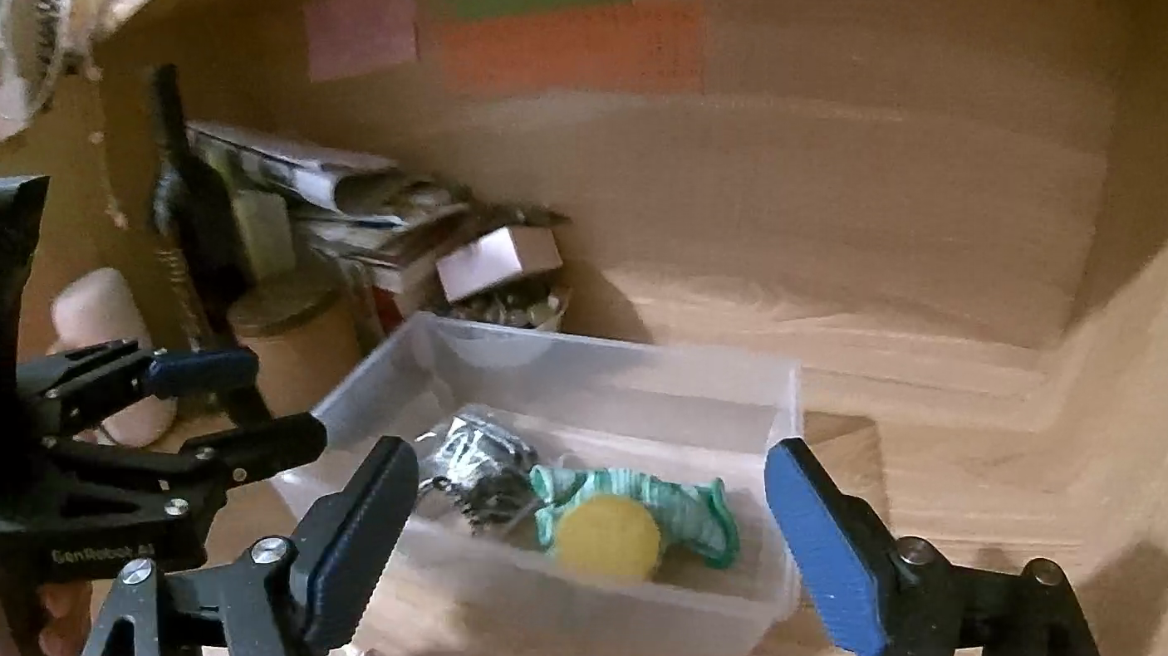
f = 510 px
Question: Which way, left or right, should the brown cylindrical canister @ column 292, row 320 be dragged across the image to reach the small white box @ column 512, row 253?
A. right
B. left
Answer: A. right

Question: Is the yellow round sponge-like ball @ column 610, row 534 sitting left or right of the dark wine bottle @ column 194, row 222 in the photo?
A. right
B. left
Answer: A. right

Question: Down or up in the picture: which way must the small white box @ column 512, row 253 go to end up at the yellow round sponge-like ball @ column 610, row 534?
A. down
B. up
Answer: A. down

